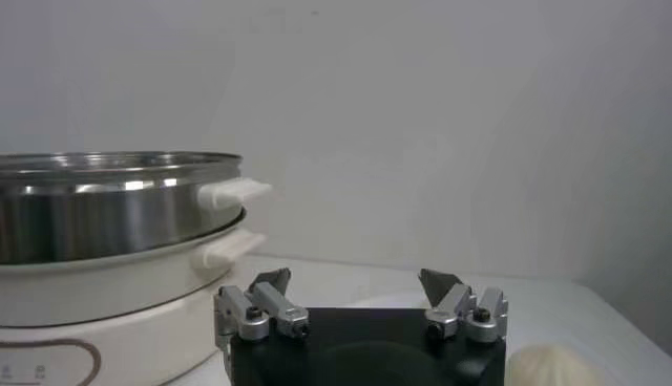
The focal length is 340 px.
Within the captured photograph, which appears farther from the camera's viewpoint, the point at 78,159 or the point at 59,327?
the point at 78,159

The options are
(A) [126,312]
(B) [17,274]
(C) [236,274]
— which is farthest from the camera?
(C) [236,274]

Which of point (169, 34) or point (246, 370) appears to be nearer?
point (246, 370)

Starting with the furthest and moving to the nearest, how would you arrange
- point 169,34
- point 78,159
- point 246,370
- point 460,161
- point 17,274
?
point 169,34
point 460,161
point 78,159
point 17,274
point 246,370

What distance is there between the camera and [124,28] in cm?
68.4

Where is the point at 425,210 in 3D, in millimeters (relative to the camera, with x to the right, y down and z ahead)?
(154, 28, 617)

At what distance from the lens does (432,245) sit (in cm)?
62.6

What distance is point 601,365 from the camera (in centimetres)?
37.9

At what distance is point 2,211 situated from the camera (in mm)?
256

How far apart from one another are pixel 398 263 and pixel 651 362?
1.180 feet

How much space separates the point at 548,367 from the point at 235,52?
671mm

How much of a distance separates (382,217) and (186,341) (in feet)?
1.275

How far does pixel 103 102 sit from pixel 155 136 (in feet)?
0.459

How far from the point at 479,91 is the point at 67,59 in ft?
2.722

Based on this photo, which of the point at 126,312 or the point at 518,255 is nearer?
the point at 126,312

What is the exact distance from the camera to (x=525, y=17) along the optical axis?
53.1 cm

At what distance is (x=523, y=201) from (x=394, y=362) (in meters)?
0.537

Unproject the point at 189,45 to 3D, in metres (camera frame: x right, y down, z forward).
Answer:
(-0.293, -0.290, 0.665)

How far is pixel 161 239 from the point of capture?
311 mm

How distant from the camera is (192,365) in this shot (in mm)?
360

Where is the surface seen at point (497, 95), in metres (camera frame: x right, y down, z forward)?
(0.257, -0.161, 0.559)

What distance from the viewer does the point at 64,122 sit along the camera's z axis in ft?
2.474

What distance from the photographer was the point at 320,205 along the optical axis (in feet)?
2.168
